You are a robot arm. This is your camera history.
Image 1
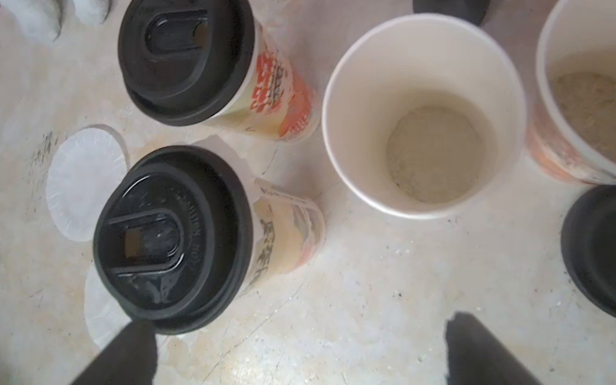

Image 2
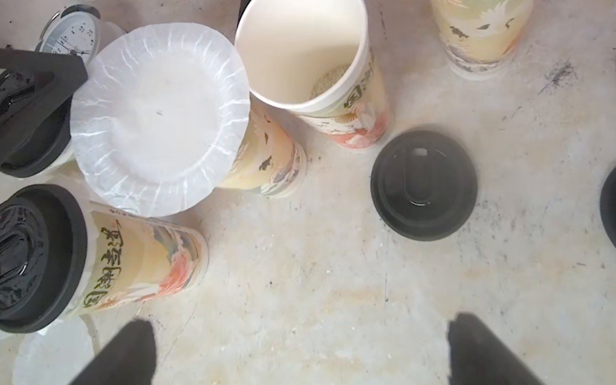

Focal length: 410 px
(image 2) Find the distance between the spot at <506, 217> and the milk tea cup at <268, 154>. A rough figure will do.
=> approximately 20 cm
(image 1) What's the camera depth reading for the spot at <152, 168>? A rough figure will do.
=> approximately 21 cm
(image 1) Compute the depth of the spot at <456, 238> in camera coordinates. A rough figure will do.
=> approximately 34 cm
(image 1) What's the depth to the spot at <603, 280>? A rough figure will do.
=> approximately 29 cm
